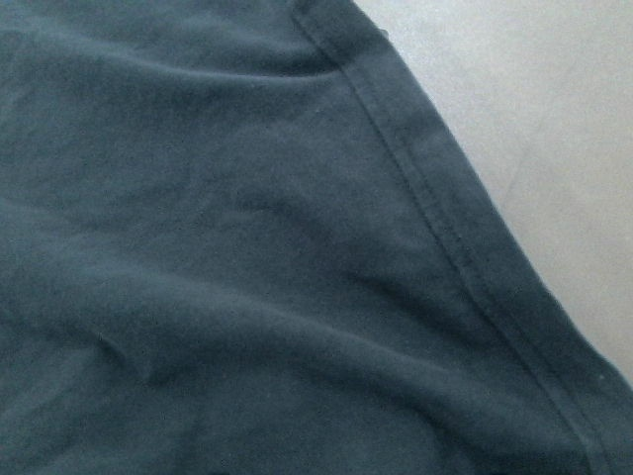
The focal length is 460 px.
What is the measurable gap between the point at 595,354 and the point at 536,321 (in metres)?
0.020

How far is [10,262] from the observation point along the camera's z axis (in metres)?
0.197

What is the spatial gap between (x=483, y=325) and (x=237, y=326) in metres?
0.083

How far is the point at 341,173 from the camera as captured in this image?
0.177 metres

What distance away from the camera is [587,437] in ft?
0.443

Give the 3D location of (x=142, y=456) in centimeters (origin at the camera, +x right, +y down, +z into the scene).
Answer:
(-6.0, 7.6, 15.7)

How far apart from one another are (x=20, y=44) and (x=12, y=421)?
0.189 metres

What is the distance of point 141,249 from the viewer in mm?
190

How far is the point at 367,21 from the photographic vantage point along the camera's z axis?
0.609 ft

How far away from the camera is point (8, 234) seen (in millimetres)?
203

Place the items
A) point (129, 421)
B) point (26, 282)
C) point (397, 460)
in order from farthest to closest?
1. point (26, 282)
2. point (129, 421)
3. point (397, 460)

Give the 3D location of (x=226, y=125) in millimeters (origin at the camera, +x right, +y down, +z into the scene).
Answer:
(-40, -48, 198)

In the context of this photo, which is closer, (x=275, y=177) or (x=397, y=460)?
(x=397, y=460)

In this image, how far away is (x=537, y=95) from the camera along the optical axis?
18.7cm

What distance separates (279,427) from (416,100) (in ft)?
0.419

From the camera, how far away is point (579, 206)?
0.561ft

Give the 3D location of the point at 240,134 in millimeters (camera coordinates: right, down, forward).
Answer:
(-33, -43, 195)

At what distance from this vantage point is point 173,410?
0.529 feet

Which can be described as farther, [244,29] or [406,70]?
[244,29]

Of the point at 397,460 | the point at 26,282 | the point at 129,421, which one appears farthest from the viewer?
the point at 26,282

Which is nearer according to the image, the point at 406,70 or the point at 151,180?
the point at 406,70

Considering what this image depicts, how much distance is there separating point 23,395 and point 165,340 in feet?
0.211

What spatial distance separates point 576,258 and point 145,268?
0.540 feet
